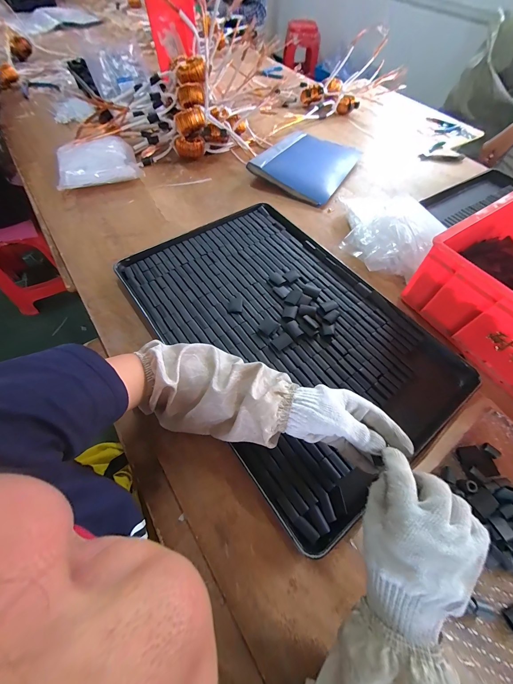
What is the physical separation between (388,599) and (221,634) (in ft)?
0.67

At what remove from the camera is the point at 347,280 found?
54.2 centimetres

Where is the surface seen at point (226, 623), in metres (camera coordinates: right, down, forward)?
(-0.034, 0.325, 0.299)

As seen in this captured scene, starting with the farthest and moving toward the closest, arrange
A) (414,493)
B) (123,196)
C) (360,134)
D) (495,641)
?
(360,134) > (123,196) > (495,641) > (414,493)

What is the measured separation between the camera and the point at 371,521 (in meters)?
0.26

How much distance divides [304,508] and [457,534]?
16.6 centimetres

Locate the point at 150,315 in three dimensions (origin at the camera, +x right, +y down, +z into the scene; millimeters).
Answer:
(-193, -48, 473)

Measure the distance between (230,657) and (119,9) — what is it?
9.694ft

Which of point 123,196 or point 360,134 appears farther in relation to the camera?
point 360,134

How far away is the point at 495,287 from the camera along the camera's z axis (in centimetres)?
37.4

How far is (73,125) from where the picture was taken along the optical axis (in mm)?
849

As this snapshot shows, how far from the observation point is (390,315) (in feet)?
1.60

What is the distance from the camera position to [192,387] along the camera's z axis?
342 millimetres

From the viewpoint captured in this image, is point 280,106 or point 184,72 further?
point 280,106

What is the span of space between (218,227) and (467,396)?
0.58m

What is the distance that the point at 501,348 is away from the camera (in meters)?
0.42

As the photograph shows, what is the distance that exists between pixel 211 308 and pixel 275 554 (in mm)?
380

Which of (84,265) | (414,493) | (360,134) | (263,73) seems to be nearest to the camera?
(414,493)

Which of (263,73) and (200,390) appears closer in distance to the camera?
(200,390)

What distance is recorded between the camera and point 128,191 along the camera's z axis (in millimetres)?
685

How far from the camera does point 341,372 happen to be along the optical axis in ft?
1.42

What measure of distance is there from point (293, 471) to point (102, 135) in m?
1.00

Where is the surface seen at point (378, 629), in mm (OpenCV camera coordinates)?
(101, 240, 216)
